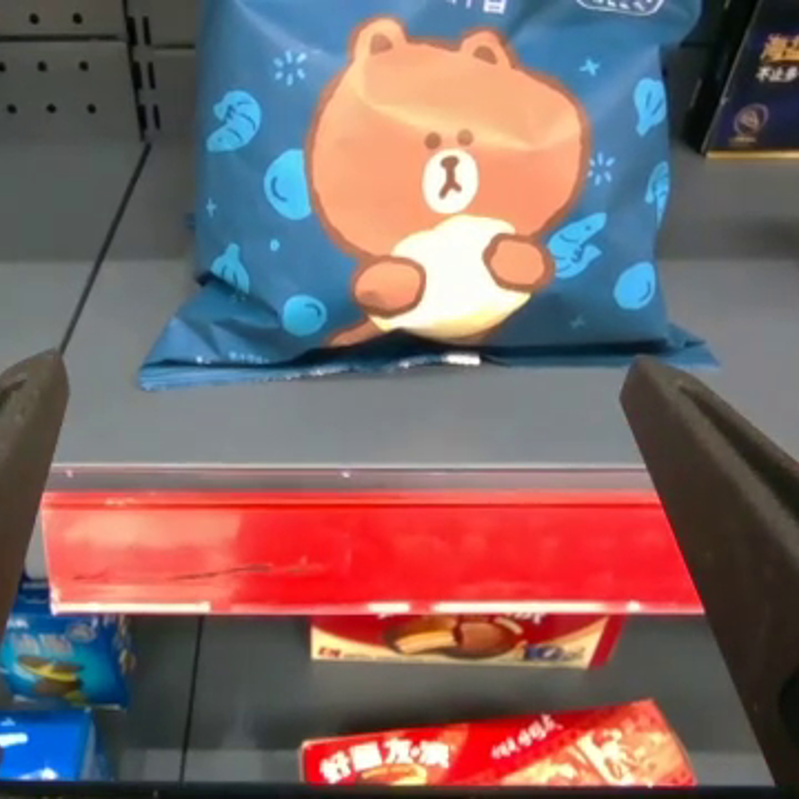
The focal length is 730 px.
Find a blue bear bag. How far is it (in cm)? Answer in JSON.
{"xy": [438, 147], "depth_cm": 22.1}
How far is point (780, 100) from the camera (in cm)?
39.8
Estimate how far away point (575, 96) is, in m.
0.224
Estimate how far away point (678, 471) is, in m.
0.108
